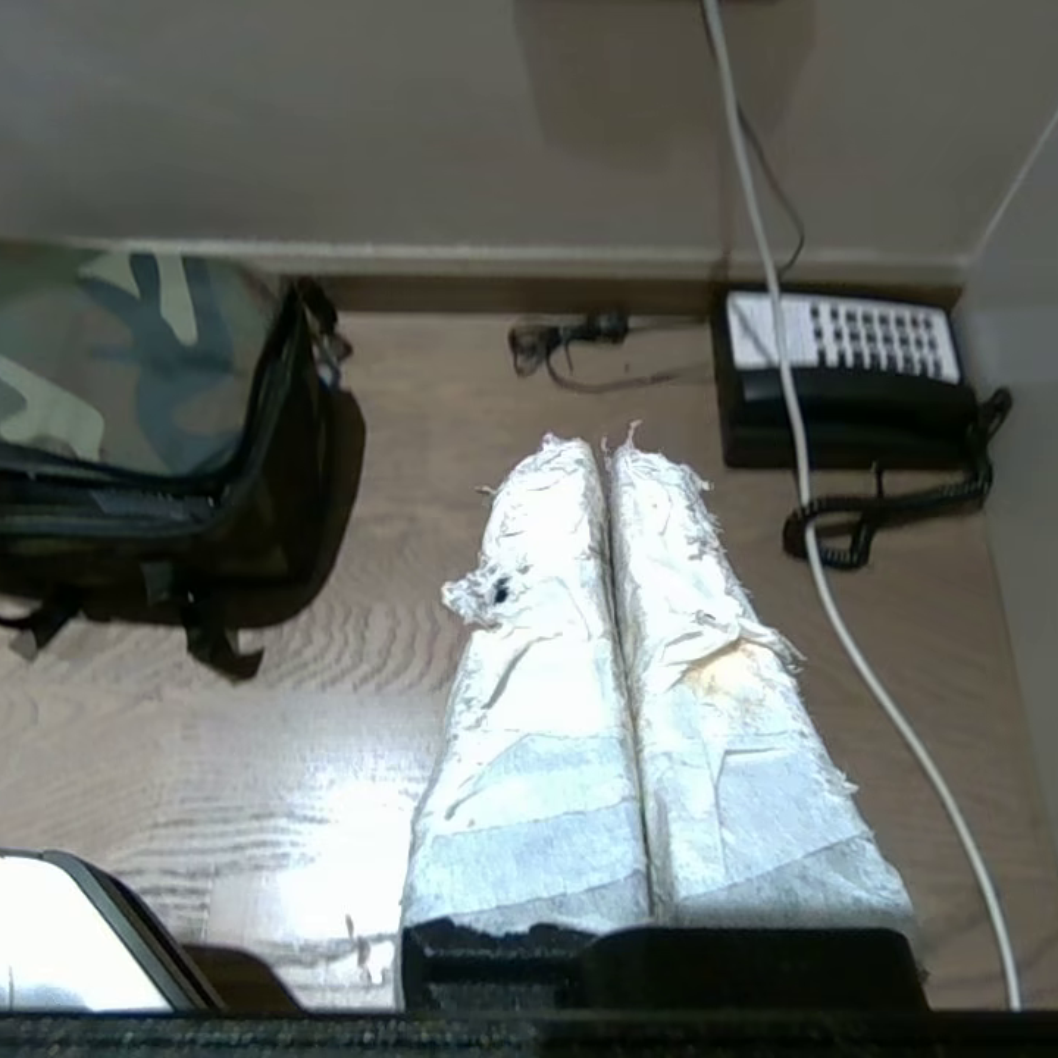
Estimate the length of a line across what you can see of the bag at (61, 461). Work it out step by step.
Actual size: about 31.4 cm
Edge pixels: (36, 649), (91, 248)
Size in the image = sqrt((91 - 36)^2 + (649 - 248)^2) = 405 px
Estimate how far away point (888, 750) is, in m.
0.72
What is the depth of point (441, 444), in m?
0.84
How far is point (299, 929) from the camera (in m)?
0.66
